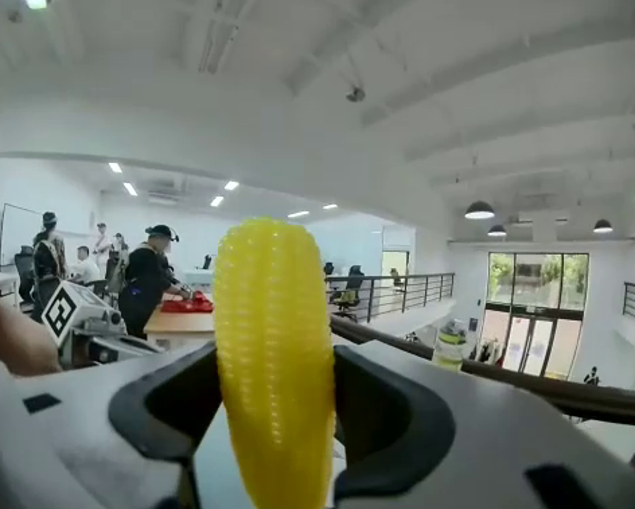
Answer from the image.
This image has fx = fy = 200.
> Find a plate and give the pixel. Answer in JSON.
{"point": null}
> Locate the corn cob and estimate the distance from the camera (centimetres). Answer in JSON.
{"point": [272, 364], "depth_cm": 7.3}
